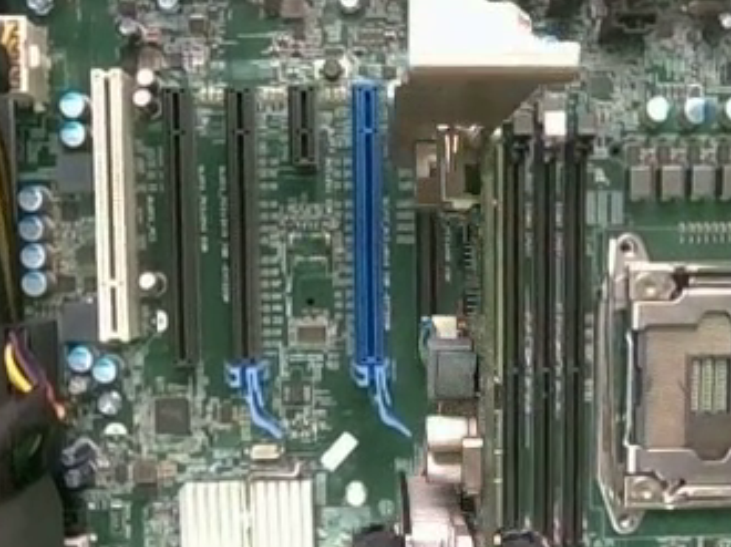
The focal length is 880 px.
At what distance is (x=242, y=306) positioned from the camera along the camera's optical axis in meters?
0.286

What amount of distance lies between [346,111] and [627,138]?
0.093m

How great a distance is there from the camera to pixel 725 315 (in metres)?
0.287

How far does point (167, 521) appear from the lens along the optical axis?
29.2cm

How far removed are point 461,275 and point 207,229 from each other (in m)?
0.085

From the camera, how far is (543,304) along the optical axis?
28.8 centimetres

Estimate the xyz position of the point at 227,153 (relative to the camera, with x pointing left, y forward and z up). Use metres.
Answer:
(0.045, 0.287, 0.039)

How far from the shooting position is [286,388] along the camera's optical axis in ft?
0.953

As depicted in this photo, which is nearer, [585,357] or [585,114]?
[585,114]

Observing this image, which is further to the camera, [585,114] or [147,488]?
[147,488]

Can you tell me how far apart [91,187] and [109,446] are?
0.086m

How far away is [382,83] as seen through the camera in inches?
11.29

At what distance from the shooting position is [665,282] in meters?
0.285

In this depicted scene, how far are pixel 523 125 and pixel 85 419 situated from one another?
172 mm

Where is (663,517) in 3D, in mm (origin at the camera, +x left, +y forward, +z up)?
(-102, 292, -84)

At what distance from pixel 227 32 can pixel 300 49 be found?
2.4 centimetres

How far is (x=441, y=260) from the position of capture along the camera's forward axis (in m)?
0.287

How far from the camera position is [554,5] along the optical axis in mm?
281

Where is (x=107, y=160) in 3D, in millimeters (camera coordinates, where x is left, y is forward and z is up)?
(80, 276, 35)

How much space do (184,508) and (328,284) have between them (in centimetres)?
8.8
